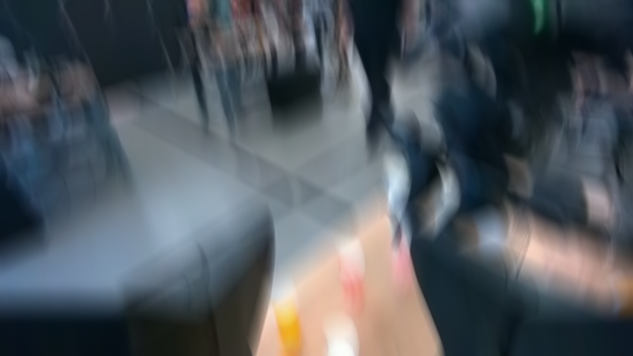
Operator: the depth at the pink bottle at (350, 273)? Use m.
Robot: around 0.35 m
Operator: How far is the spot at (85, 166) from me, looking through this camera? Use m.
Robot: around 2.91 m
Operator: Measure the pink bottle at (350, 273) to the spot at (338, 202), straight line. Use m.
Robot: around 1.85 m
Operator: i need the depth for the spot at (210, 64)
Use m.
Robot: around 3.23 m
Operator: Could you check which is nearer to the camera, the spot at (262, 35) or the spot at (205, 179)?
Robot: the spot at (205, 179)
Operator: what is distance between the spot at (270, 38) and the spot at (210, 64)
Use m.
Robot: around 0.67 m
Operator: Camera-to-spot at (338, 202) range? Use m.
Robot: around 2.20 m
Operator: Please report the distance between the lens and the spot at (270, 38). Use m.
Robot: around 3.30 m
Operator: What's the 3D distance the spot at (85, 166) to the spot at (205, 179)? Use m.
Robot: around 1.27 m
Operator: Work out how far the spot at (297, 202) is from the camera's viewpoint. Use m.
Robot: around 2.24 m
